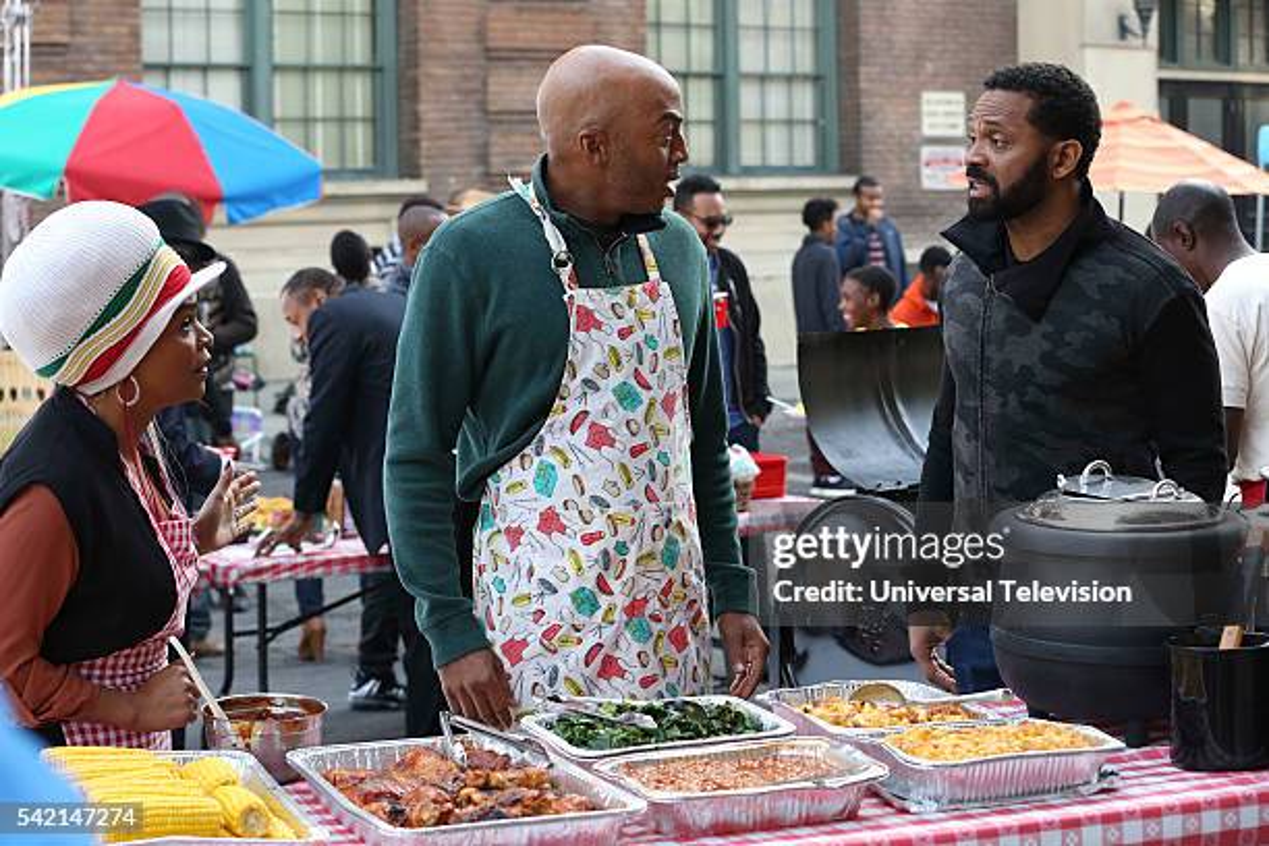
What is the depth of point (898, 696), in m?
3.785
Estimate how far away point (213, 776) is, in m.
3.008
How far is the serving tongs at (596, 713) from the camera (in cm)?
349.2
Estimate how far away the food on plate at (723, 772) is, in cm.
318.6
